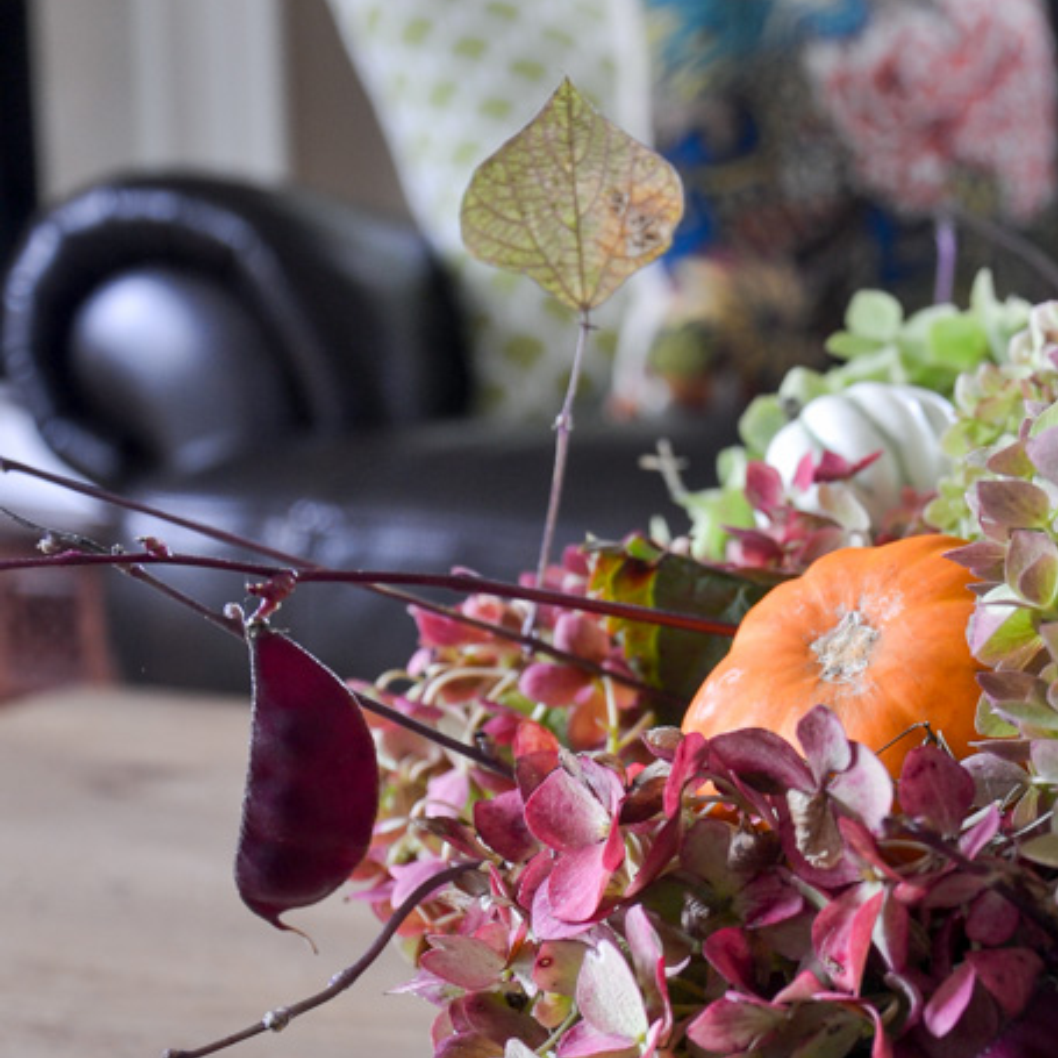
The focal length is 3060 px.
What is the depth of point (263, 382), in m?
2.151
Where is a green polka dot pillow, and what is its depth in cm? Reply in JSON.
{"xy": [473, 89], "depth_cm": 231.6}
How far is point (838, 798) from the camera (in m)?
0.860
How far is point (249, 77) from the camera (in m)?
3.394
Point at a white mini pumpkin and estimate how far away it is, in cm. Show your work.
Pixel: (868, 433)
Edge pixels: (766, 452), (942, 433)
Span in pixels = sqrt((942 - 766)^2 + (452 - 433)^2) = 177 px
Physical span ≈ 6.1 cm
Distance from the camera = focal length * physical span / span in pixels = 3060 * 6.1 / 177 = 105.5 cm
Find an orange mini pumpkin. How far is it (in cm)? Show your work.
Pixel: (854, 652)
Edge pixels: (696, 696), (968, 622)
Span in pixels = sqrt((968 - 696)^2 + (696 - 622)^2) = 282 px
Physical span ≈ 8.6 cm
Distance from the camera = focal length * physical span / span in pixels = 3060 * 8.6 / 282 = 93.3 cm
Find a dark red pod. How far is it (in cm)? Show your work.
Pixel: (301, 782)
Edge pixels: (301, 647), (301, 905)
Span in pixels = 905 - 647 = 258 px
Physical span ≈ 7.3 cm
Distance from the camera = focal length * physical span / span in pixels = 3060 * 7.3 / 258 = 86.6 cm
